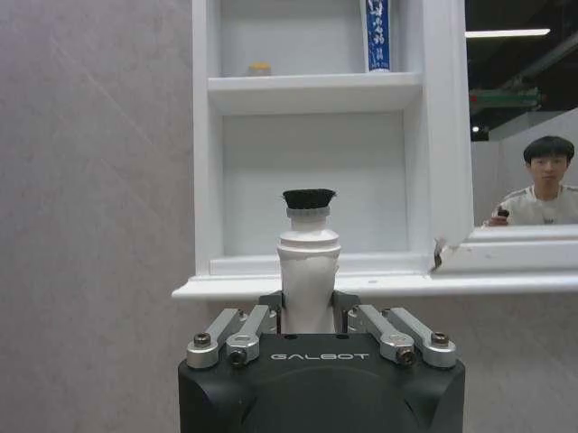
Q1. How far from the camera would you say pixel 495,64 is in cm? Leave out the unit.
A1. 44.7

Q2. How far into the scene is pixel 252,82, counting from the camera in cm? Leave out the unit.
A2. 43.1

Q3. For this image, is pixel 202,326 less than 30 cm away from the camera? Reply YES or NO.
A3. NO

